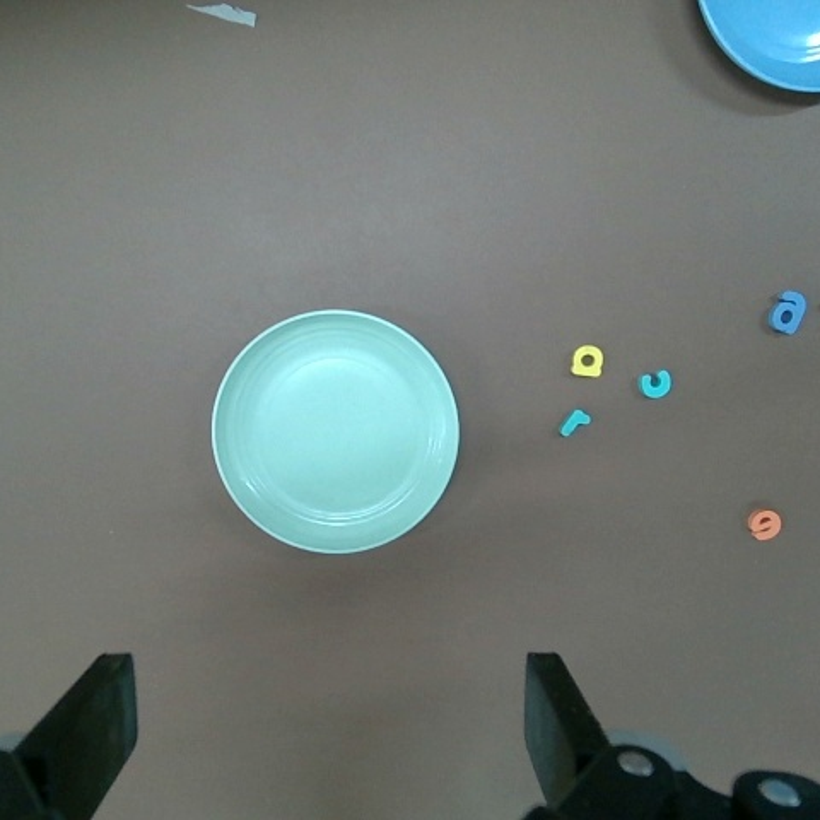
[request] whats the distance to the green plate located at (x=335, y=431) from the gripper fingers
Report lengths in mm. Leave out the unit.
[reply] 389
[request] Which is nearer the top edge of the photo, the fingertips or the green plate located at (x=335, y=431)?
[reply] the green plate located at (x=335, y=431)
